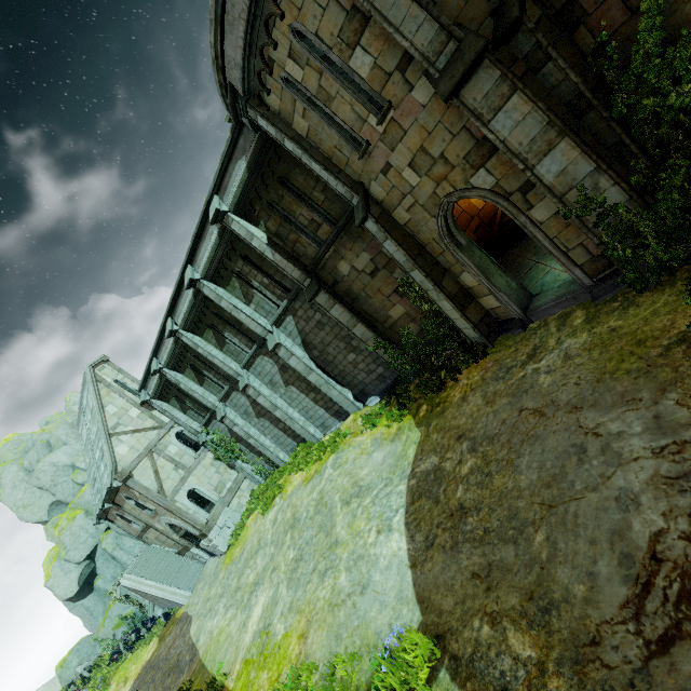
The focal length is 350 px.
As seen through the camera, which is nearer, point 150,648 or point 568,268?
point 568,268

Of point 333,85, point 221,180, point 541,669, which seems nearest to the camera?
point 541,669

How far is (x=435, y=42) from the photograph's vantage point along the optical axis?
20.6ft

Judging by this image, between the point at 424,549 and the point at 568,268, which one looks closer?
the point at 424,549

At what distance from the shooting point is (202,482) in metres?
21.5

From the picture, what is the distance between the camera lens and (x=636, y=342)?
6074 millimetres

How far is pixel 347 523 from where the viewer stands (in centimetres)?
966

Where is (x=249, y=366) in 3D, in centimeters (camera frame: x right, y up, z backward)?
(-490, -108, -1773)

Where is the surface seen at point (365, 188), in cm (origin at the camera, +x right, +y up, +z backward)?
(55, 433, -952)

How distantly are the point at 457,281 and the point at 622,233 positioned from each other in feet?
13.6

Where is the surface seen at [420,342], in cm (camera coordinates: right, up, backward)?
(280, 10, -1288)

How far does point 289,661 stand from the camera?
25.6 feet

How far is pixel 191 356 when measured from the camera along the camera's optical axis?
1875cm

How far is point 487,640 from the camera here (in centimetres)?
470

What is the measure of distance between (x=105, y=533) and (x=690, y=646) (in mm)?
36861

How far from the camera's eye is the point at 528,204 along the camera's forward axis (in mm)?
7426

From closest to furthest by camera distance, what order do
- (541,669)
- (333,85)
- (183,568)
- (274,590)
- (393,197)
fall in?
1. (541,669)
2. (333,85)
3. (393,197)
4. (274,590)
5. (183,568)

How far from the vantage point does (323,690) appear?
6332mm

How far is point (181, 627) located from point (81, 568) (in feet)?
53.7

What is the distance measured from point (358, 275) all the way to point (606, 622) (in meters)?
10.9

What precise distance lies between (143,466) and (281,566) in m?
12.9

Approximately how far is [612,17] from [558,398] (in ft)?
20.8

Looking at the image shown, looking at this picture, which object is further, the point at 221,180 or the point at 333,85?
the point at 221,180
